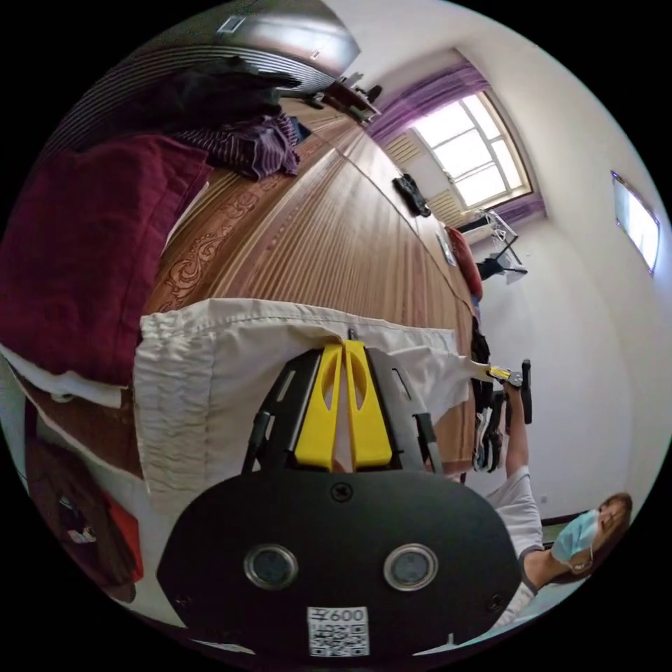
(1) For my depth test, please say which of the spot at [446, 434] and the spot at [356, 241] is the farther object. Reply in plain English.
Solution: Farther: the spot at [446, 434]
(2) Camera-to-spot at [466, 422] range in millimeters? Reply in plain English.
Solution: I'd say 1122 mm.
(3) Depth estimate for the spot at [293, 250], please. I need it in millimeters. Reply in plain English.
Solution: Roughly 472 mm from the viewpoint.
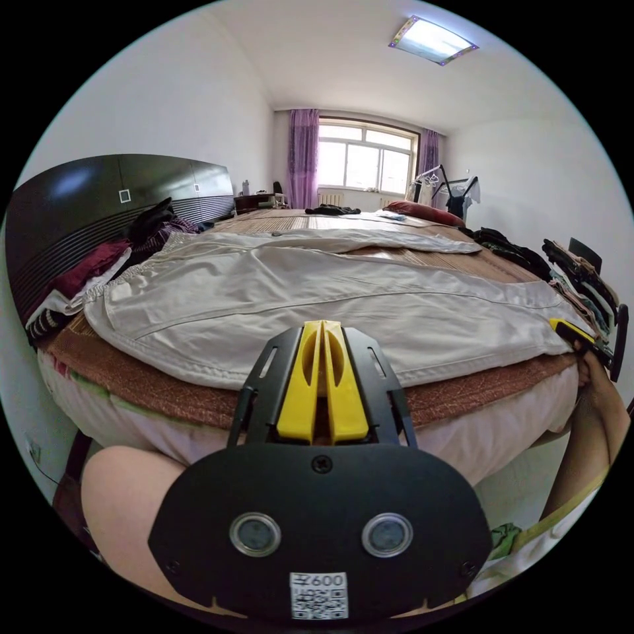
(4) For my depth test, please say which of the spot at [436, 347] and the spot at [311, 282] is the farther object. Reply in plain English.
Solution: Farther: the spot at [311, 282]
(5) Camera-to-spot at [244, 228] range in millimeters? Reply in plain English.
Solution: I'd say 1114 mm.
(6) Depth estimate for the spot at [269, 294], please. I need it in millimeters. Reply in plain English.
Solution: Roughly 379 mm from the viewpoint.
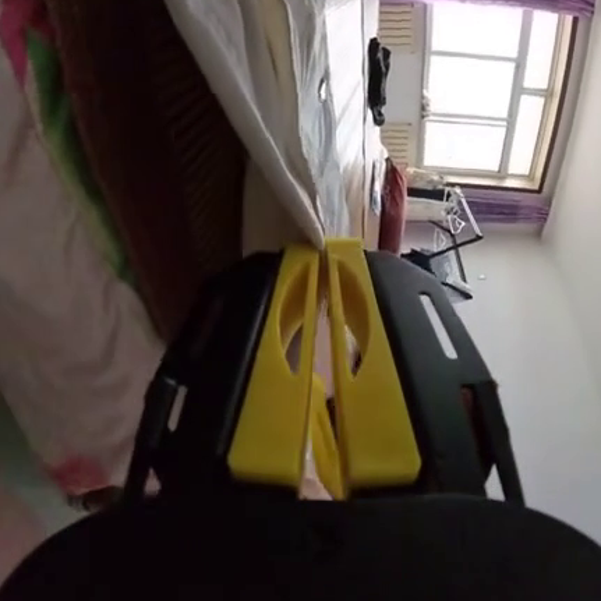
(7) For my depth test, please say which of the spot at [400, 71] and the spot at [367, 66] is the farther object. Reply in plain English.
Solution: Farther: the spot at [400, 71]
(8) Camera-to-spot at [545, 66] range in millimeters? Reply in plain English.
Solution: I'd say 4736 mm.
(9) Depth estimate for the spot at [437, 169], please. I need it in millimeters. Reply in plain English.
Solution: Roughly 6253 mm from the viewpoint.
